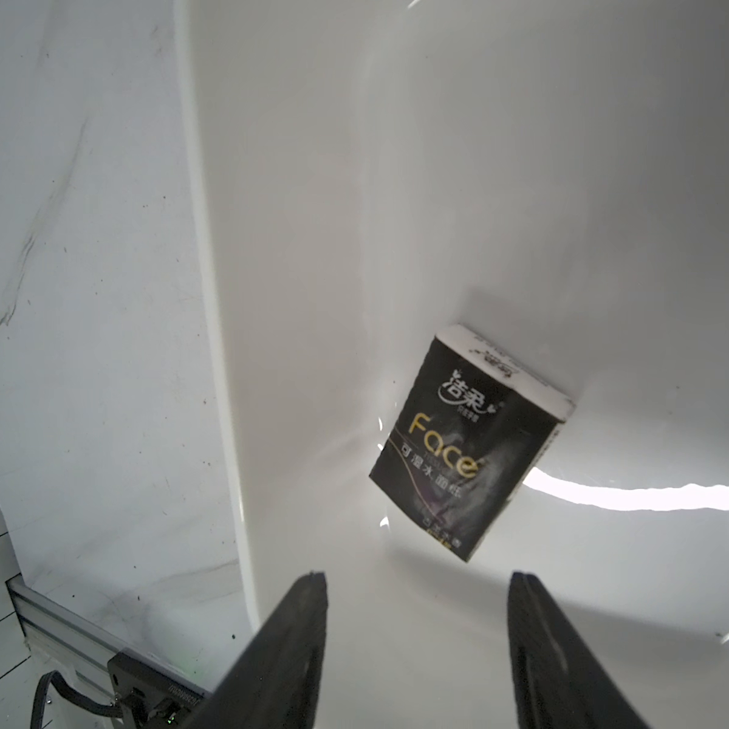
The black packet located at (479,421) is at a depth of 0.129 m.
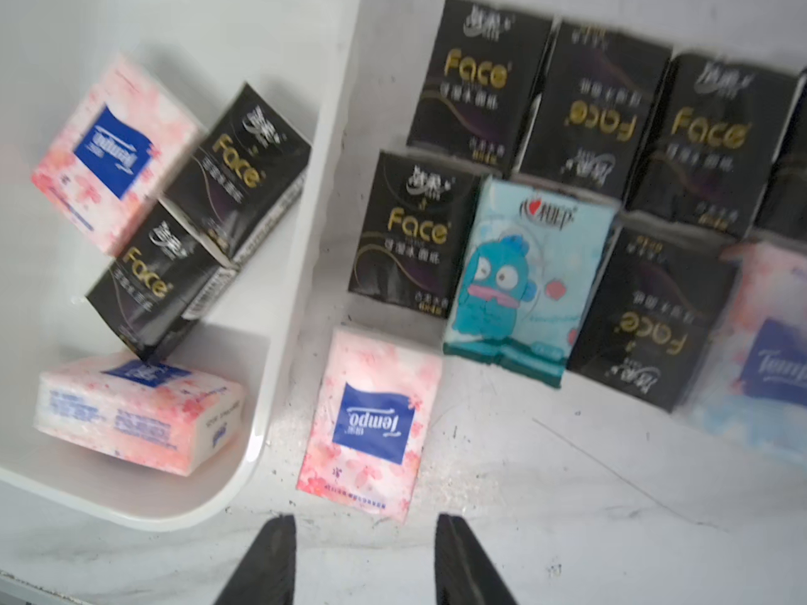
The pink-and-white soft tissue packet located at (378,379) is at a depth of 0.142 m.
